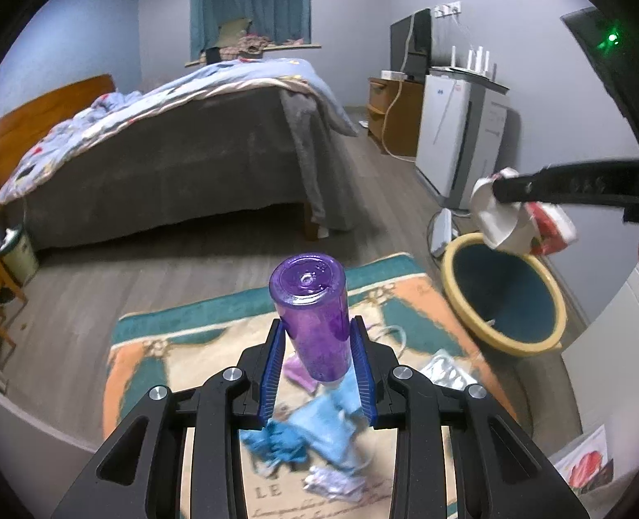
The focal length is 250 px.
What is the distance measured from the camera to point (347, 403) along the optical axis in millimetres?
220

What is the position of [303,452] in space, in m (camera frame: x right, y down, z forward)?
(-0.016, 0.188, 0.193)

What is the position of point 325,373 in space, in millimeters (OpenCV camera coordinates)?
(3, 61, 125)

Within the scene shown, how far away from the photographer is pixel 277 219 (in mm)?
924

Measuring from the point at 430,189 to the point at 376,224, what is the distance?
1.420 feet

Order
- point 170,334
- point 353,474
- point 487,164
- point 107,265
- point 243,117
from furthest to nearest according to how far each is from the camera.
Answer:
point 487,164, point 107,265, point 243,117, point 170,334, point 353,474

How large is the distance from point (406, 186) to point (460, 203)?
276 mm

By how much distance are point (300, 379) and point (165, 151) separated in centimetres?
71.6

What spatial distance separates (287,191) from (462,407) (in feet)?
2.27

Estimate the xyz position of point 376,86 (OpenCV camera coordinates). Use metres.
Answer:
(0.376, -1.143, 1.361)

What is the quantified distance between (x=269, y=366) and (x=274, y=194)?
2.179 ft

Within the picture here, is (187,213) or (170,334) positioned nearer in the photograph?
(170,334)

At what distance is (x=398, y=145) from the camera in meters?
1.43

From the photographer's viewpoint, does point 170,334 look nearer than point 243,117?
Yes

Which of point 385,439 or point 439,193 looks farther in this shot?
point 439,193

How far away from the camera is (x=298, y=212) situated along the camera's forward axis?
0.95m

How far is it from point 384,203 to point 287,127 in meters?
0.56

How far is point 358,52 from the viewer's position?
217.2cm

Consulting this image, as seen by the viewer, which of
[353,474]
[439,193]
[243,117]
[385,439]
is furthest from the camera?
[439,193]

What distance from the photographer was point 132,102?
1084mm

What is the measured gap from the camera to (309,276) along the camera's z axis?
0.335 feet

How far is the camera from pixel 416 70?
105.6cm

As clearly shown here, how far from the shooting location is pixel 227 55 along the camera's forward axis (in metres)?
2.08
